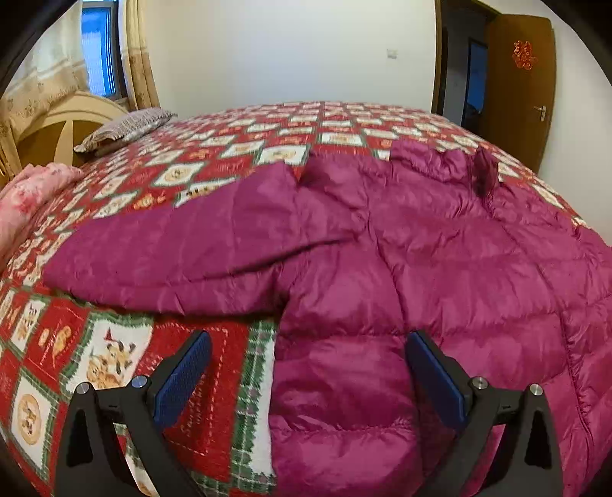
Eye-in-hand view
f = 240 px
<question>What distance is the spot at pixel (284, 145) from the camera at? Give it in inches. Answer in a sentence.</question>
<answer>The distance from the camera to the spot at pixel (284, 145) is 15.5 inches.</answer>
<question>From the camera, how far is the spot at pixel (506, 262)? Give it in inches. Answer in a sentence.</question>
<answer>In this image, the depth of the spot at pixel (506, 262) is roughly 5.7 inches.</answer>
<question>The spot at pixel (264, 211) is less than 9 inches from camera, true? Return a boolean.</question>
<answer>True</answer>
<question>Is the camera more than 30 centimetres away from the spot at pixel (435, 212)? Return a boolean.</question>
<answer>False</answer>
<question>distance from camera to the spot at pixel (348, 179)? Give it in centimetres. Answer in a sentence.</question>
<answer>The spot at pixel (348, 179) appears at a camera distance of 21.0 centimetres.</answer>
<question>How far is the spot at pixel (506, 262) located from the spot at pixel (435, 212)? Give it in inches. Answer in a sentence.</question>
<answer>The spot at pixel (435, 212) lies at a distance from the spot at pixel (506, 262) of about 3.3 inches.</answer>
